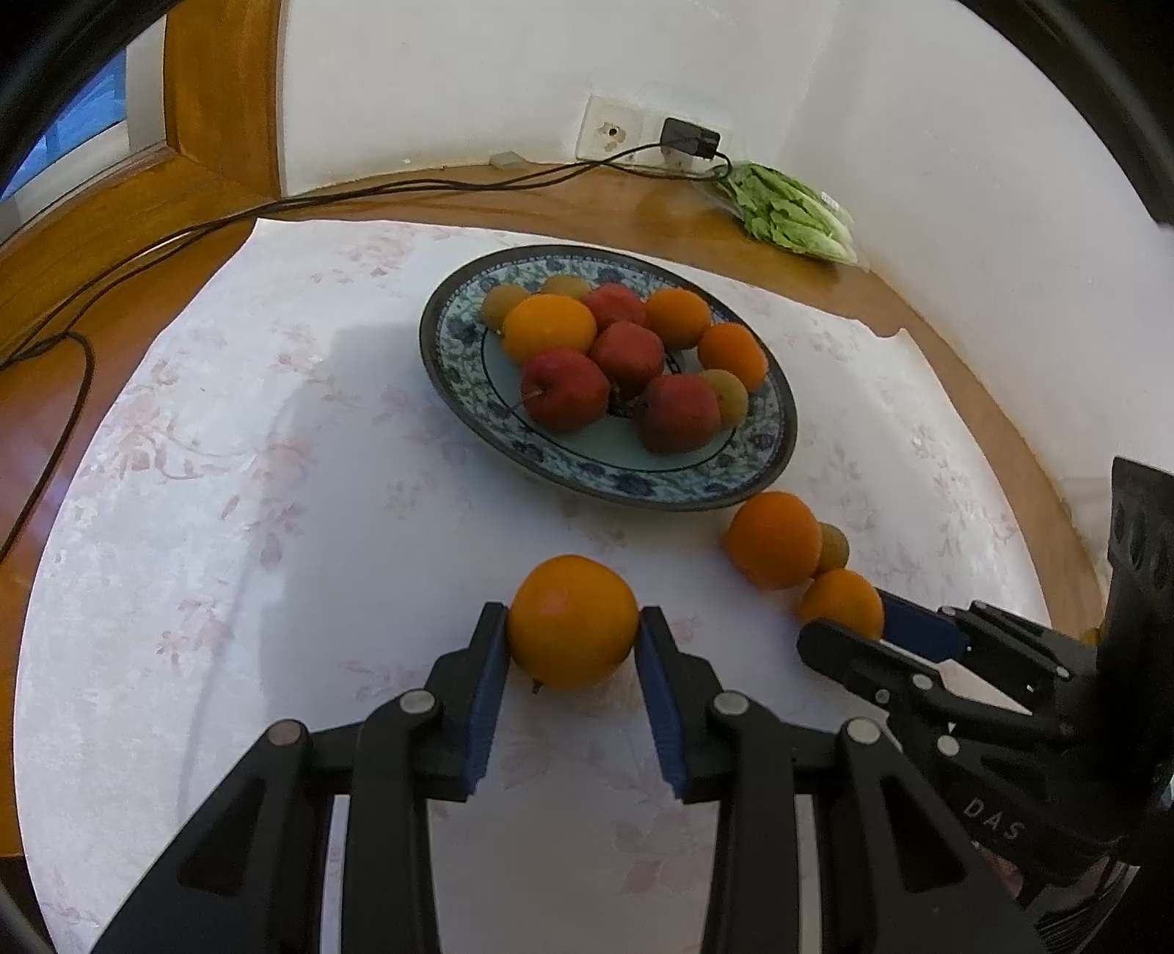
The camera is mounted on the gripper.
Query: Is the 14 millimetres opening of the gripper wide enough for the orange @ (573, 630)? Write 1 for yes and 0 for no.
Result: 0
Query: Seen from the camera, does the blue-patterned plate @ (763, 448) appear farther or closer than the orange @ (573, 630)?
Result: Farther
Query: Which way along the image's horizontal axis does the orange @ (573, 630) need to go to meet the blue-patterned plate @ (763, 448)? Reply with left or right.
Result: Right
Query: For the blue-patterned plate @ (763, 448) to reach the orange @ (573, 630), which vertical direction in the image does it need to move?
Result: Down
